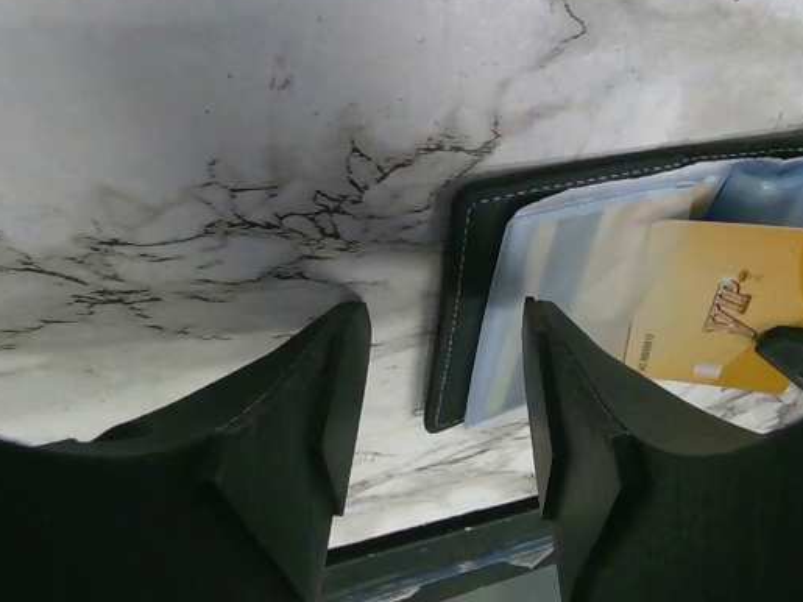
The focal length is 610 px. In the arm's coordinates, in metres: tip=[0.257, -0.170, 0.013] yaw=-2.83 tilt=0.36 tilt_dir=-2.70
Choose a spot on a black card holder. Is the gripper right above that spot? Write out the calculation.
Black card holder: pixel (484, 205)
Going straight down, the gripper lands at: (440, 307)
Error right in the picture ≈ 0.010 m
Error up in the picture ≈ 0.032 m
Picture right, in the arm's axes = (cos(yaw), sin(yaw)) = (cos(-2.83), sin(-2.83)) = (-0.952, -0.307)
Picture up, in the arm's axes = (-sin(yaw), cos(yaw)) = (0.307, -0.952)
Move = error right × picture right + error up × picture up = 0.010 × (-0.952, -0.307) + 0.032 × (0.307, -0.952) = (0.000, -0.034) m
Target = tip + move = (0.257, -0.170) + (0.000, -0.034) = (0.257, -0.204) m
Distance to move = √(0.000² + (-0.034)²) = 0.034 m
Lined up (within 0.02 m)? 0.034 ≥ 0.02, so no
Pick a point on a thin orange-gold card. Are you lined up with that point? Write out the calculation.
Thin orange-gold card: pixel (733, 283)
Going straight down, the gripper lands at: (440, 307)
Error right in the picture ≈ 0.080 m
Error up in the picture ≈ -0.011 m, ignoring height (the point only appears above the landing spot because of the viewpoint)
Picture right, in the arm's axes = (cos(yaw), sin(yaw)) = (cos(-2.83), sin(-2.83)) = (-0.952, -0.307)
Picture up, in the arm's axes = (-sin(yaw), cos(yaw)) = (0.307, -0.952)
Move = error right × picture right + error up × picture up = 0.080 × (-0.952, -0.307) + (-0.011) × (0.307, -0.952) = (-0.080, -0.014) m
Target = tip + move = (0.257, -0.170) + (-0.080, -0.014) = (0.177, -0.184) m
Distance to move = √((-0.080)² + (-0.014)²) = 0.081 m
Lined up (within 0.02 m)? 0.081 ≥ 0.02, so no
